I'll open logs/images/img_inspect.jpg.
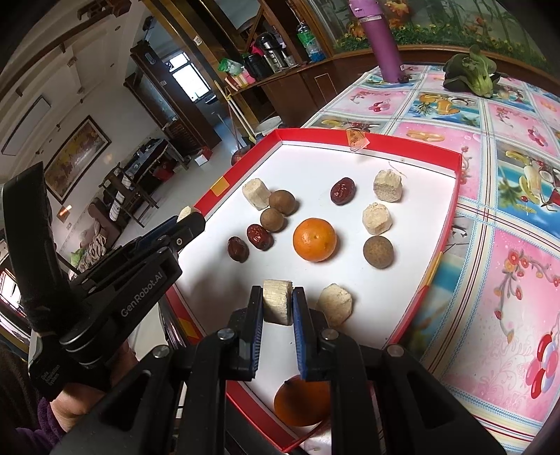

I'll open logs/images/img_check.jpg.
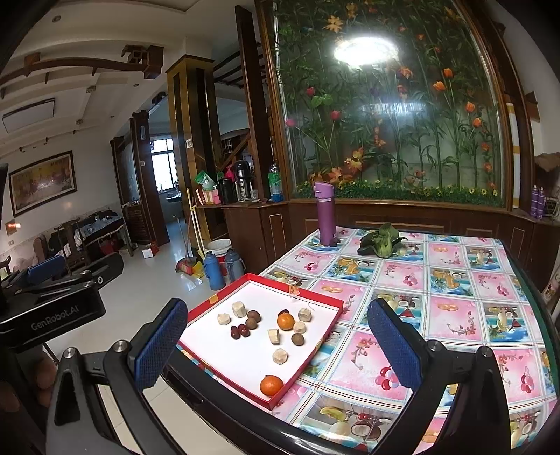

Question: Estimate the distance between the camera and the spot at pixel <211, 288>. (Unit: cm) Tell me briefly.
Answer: Maybe 193.3 cm.

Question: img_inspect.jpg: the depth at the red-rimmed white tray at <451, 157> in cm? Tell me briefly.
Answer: Looks like 13.8 cm.

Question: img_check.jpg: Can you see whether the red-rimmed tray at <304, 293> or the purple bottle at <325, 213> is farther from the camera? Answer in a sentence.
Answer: The purple bottle, it's more distant.

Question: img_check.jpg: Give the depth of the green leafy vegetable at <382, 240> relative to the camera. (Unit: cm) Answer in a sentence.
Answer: It's about 57.6 cm away.

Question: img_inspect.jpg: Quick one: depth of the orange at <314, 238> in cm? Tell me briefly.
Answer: About 15.0 cm from the camera.

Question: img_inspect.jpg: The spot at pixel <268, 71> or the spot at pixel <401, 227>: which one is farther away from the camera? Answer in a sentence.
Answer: It would be the spot at pixel <268, 71>.

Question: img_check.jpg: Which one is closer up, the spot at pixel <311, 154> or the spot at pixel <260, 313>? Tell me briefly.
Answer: The spot at pixel <260, 313>, I think.

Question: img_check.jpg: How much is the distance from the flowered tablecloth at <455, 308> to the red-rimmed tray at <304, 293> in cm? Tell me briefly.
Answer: Best guess: 34.7 cm.

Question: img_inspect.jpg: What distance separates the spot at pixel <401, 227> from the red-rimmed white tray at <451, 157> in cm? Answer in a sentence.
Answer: I'd say 8.9 cm.

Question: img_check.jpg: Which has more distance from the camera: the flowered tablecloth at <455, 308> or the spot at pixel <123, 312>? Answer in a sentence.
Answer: That's the spot at pixel <123, 312>.

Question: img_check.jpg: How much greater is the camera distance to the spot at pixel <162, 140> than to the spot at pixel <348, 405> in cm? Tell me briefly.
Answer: By about 446.0 cm.

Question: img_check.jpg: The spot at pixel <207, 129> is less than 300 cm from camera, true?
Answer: yes

